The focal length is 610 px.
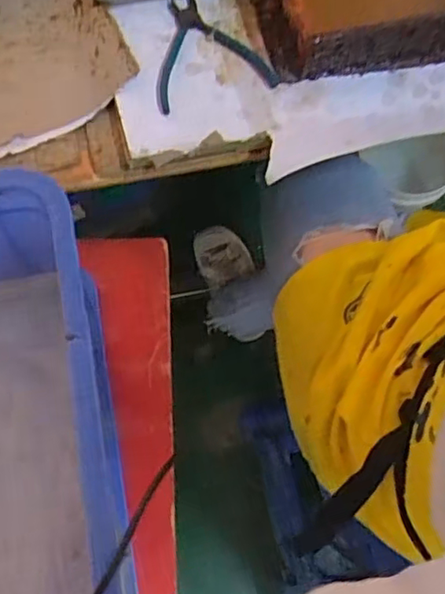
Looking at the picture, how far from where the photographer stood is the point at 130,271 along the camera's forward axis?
653 millimetres

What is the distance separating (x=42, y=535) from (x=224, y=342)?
83.4cm

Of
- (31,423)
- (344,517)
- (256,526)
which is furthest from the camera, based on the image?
(256,526)

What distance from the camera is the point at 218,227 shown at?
1.267m

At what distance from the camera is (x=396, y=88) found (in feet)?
2.188

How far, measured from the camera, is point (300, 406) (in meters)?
0.593

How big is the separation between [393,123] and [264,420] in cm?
78.9

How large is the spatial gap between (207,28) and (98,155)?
0.630 ft

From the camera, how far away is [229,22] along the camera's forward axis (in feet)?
2.231

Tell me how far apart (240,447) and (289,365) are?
0.704 meters

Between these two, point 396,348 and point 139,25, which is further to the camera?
point 139,25

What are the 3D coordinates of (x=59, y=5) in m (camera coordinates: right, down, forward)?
(-0.195, -0.347, 0.707)

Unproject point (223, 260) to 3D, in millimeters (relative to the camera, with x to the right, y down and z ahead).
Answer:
(2, -74, 1245)

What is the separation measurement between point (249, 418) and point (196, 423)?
114 millimetres

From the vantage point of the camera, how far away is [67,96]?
2.234 ft

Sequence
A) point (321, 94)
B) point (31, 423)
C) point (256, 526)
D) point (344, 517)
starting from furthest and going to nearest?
1. point (256, 526)
2. point (321, 94)
3. point (31, 423)
4. point (344, 517)

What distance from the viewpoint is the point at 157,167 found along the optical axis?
630mm

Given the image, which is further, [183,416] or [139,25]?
[183,416]

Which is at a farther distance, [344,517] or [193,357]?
[193,357]

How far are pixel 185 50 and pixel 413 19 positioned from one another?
9.33 inches

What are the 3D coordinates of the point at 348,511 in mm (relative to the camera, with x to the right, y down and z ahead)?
(103, 176, 510)

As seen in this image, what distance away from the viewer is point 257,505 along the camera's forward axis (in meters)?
1.260

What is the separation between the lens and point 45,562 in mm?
544
